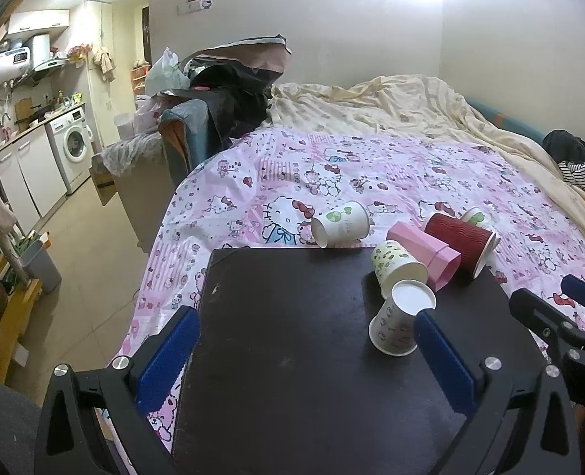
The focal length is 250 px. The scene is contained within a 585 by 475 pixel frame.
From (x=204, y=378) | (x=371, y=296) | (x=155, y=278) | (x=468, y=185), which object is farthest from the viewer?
(x=468, y=185)

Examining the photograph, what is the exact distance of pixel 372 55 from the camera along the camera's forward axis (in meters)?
1.33

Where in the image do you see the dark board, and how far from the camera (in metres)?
[288, 342], 0.278 metres

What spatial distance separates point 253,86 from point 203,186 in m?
0.83

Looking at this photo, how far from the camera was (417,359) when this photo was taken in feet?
0.82

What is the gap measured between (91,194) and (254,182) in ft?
7.04

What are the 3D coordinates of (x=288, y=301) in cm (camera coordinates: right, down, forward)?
(-0.6, 8.5, 32.7)

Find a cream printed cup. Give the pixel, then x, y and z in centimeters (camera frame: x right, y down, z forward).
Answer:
(396, 267), at (12.8, 3.7, 29.3)

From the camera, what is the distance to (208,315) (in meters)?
0.30

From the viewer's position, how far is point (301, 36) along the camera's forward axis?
1.26 m

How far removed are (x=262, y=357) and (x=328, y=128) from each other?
0.97 metres

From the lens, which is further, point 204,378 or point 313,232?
point 313,232

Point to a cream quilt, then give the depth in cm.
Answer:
(407,101), 124.2 cm

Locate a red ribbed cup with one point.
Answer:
(461,240)

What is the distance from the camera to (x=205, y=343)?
269mm

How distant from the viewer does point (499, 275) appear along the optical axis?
345mm

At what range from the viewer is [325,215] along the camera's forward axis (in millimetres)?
403

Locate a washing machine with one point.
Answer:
(73,142)

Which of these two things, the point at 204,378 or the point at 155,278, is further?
the point at 155,278

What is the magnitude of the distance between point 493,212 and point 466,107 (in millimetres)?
1073

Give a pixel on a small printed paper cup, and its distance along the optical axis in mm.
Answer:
[398, 322], 236 mm

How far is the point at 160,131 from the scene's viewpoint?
47.0cm

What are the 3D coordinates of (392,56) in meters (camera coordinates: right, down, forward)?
(0.682, -1.268, 1.320)
